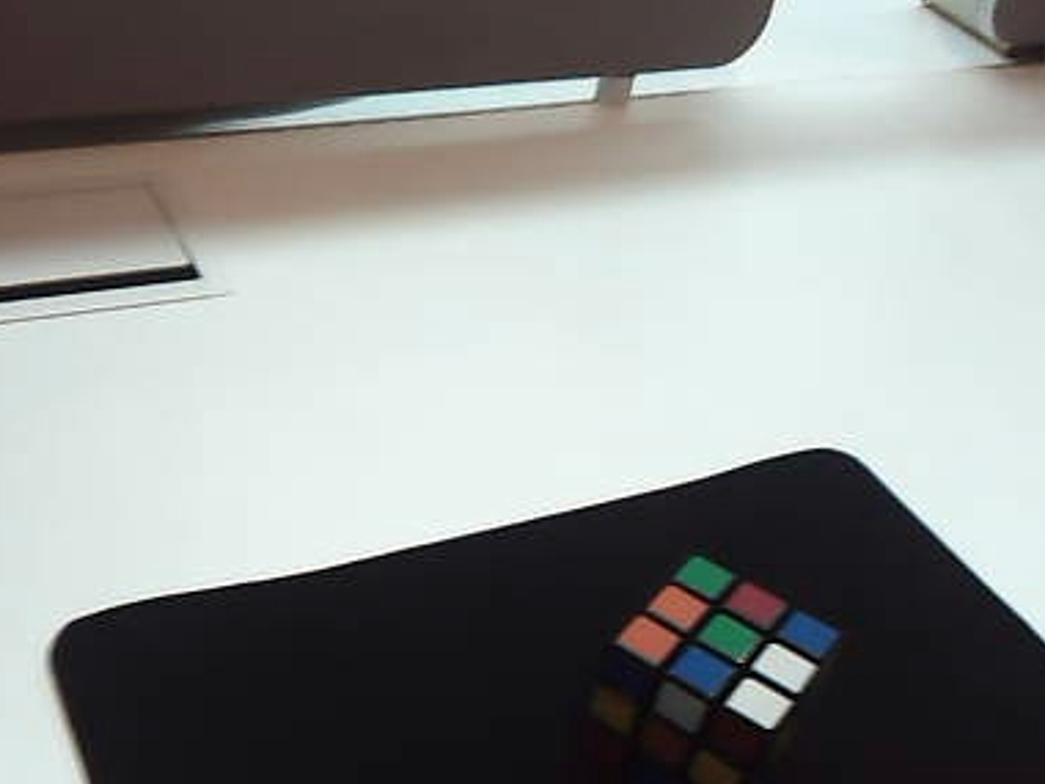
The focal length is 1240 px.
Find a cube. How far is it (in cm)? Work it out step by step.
Pixel: (708, 675)
Opposite edges: (613, 640), (786, 738)
Span in pixels = √((786 − 613)² + (738 − 640)²) = 199 px
Real span ≈ 6.0 cm
Depth = focal length × real span ÷ span in pixels = 1240 × 6.0 ÷ 199 = 37.4 cm
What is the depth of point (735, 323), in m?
0.648
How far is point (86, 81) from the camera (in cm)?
65.7
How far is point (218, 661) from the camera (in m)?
0.442
